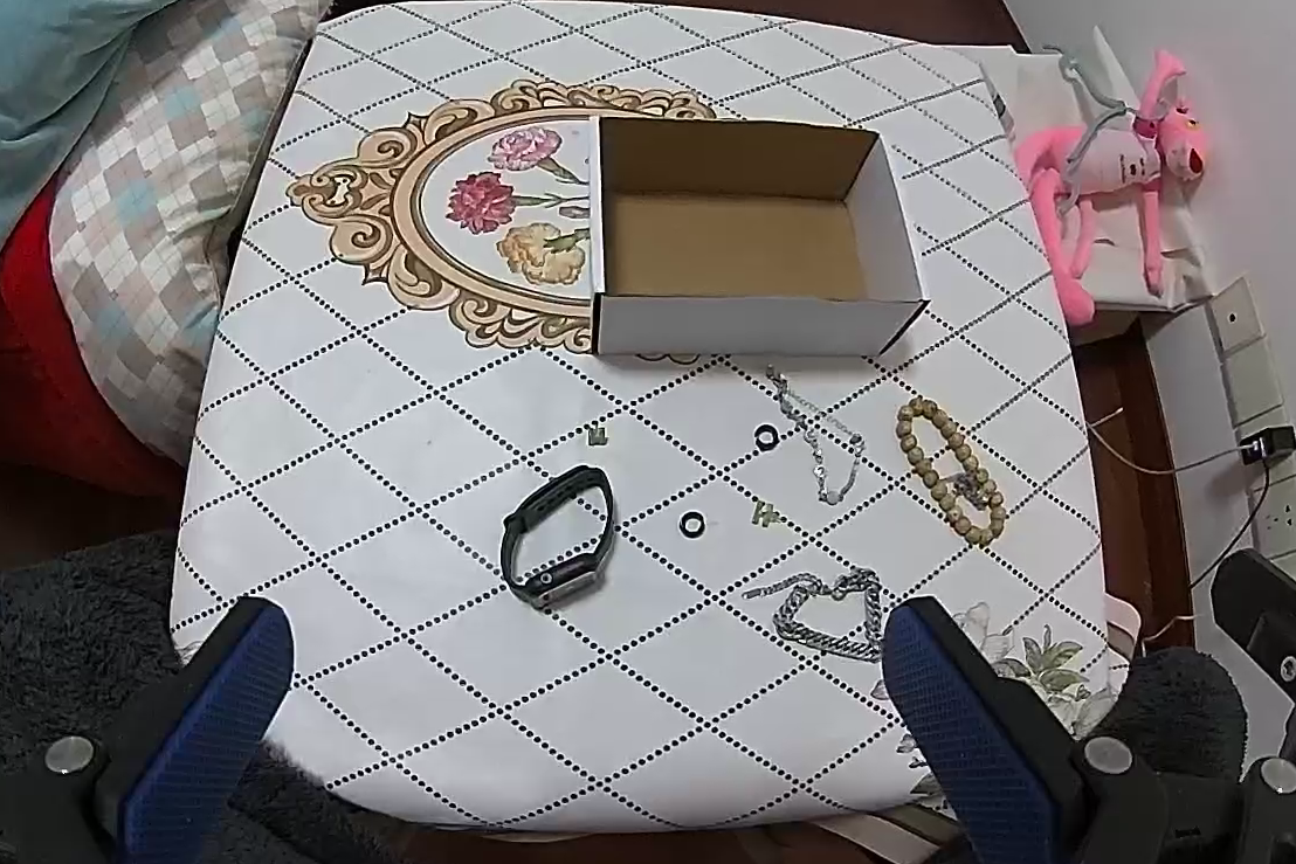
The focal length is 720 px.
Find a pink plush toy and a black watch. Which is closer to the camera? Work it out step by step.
Pink plush toy: pixel (1164, 138), depth ≈ 65.2 cm
Black watch: pixel (579, 571), depth ≈ 33.8 cm
Depths: 33.8 < 65.2
Closer to the camera: black watch
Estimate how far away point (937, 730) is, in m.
0.09
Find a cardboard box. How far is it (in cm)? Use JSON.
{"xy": [729, 233], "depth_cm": 43.7}
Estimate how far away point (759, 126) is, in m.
0.39
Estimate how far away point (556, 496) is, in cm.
36.6
